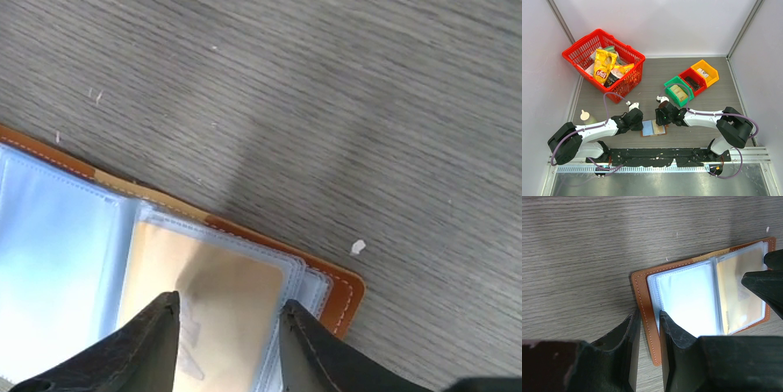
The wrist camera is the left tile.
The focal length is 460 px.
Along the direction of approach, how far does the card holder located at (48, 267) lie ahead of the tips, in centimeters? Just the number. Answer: 2.5
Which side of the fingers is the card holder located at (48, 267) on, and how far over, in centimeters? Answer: 6.9 to the left
